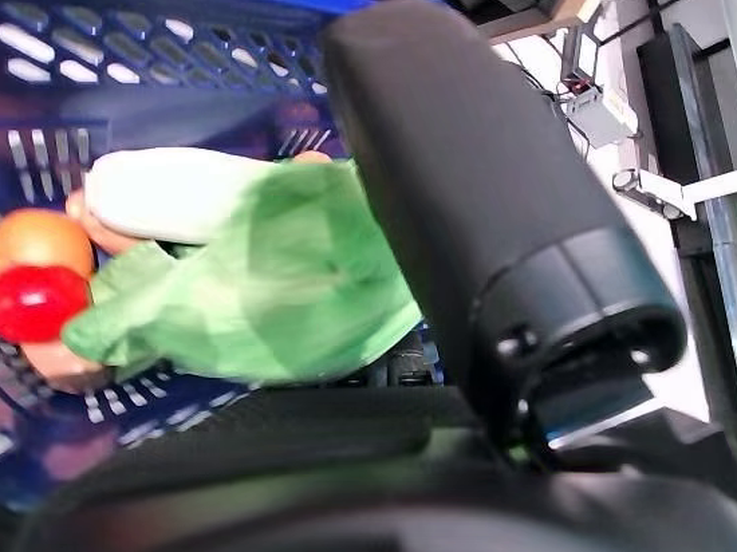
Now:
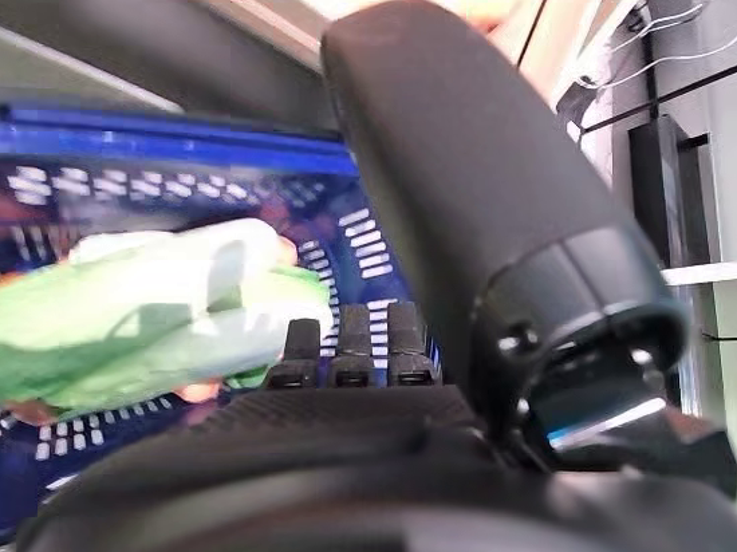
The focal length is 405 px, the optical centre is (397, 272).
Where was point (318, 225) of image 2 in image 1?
hidden
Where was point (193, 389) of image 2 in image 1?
hidden
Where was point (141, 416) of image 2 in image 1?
hidden
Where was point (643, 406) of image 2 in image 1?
on the gripper
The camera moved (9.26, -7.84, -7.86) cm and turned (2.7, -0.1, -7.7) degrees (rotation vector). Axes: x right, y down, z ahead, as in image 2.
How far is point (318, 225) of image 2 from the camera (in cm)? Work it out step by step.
Match in image 1: hidden, so can't triangulate
Depth by eye ≈ 51.9 cm
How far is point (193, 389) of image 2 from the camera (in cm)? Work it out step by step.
Match in image 1: hidden, so can't triangulate
Depth by eye ≈ 46.7 cm
